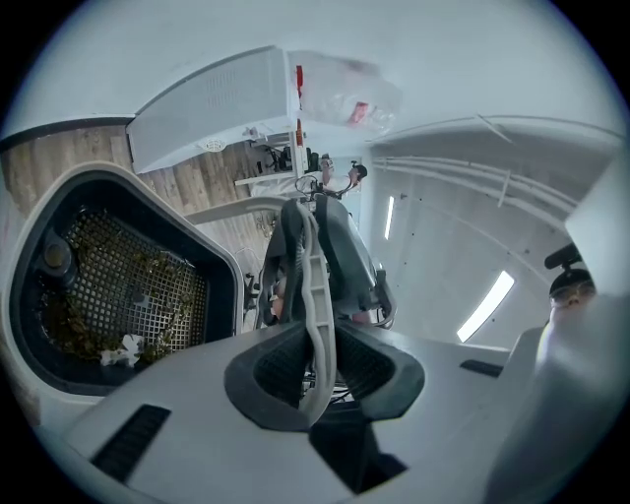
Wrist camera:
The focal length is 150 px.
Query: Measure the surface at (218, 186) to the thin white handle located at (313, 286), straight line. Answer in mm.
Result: It's about 1501 mm.
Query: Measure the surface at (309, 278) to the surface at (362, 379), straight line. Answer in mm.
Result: It's about 73 mm.
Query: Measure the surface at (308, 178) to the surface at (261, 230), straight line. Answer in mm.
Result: It's about 1032 mm.
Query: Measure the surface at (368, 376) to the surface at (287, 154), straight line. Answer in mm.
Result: It's about 2949 mm.
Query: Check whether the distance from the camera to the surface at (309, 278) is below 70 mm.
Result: No.
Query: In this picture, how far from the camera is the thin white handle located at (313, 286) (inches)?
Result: Somewhere near 4.0 in.
